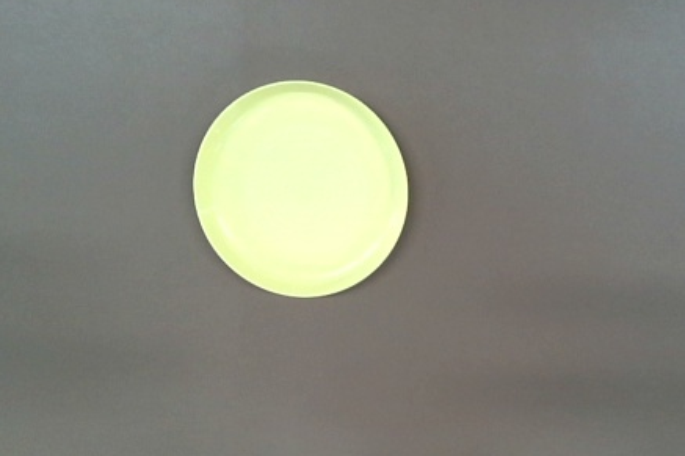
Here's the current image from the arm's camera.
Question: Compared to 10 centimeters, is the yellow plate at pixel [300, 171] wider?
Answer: Yes

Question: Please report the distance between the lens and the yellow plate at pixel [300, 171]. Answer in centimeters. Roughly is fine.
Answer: Around 53 centimeters

